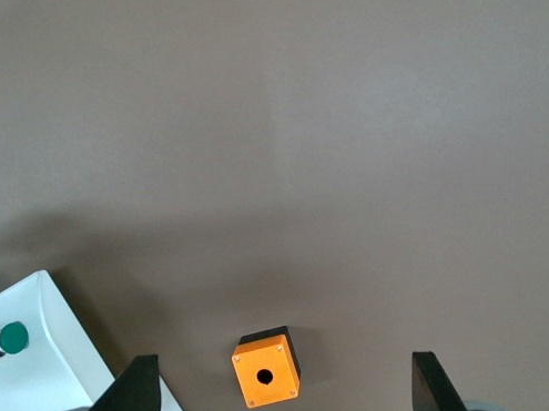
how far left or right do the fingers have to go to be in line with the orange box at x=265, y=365 5.1 cm left
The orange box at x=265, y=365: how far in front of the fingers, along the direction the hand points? 39.1 cm
